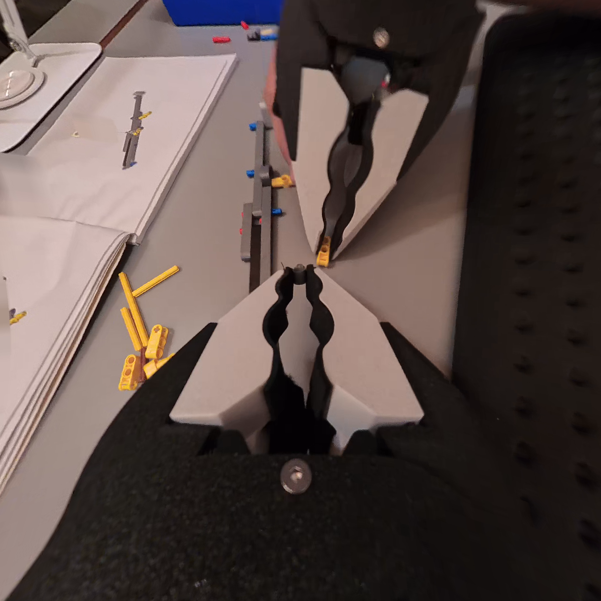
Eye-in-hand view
Of the pair the point at 173,127 and the point at 98,457, the one farther out is the point at 173,127.
Straight-line distance, the point at 281,210 to the point at 468,293: 6.0 in.
The camera sees the point at 281,210 at a depth of 8.4 in.
The camera is separated from the point at 509,197 by 6.6 in.
From the camera, the point at 39,56 is more distant than the point at 92,590 by 13.3 in.
The straight-line distance between the point at 509,197 and the point at 92,590 is 9.5 in.
Looking through the camera, the point at 468,293 is about 6.2 in away.
